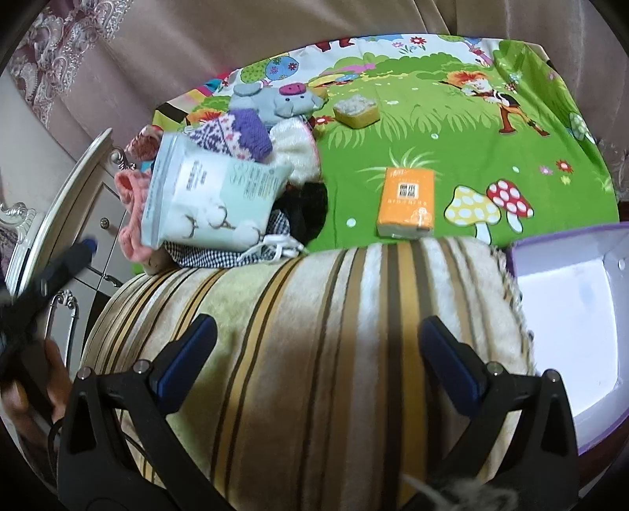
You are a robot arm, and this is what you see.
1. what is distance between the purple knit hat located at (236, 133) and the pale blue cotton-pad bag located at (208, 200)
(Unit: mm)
78
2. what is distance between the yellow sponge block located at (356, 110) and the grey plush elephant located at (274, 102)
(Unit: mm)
118
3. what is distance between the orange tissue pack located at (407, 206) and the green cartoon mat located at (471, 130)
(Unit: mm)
203
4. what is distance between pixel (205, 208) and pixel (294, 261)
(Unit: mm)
89
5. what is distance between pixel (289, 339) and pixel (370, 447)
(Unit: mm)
73
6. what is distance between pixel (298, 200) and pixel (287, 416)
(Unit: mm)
184
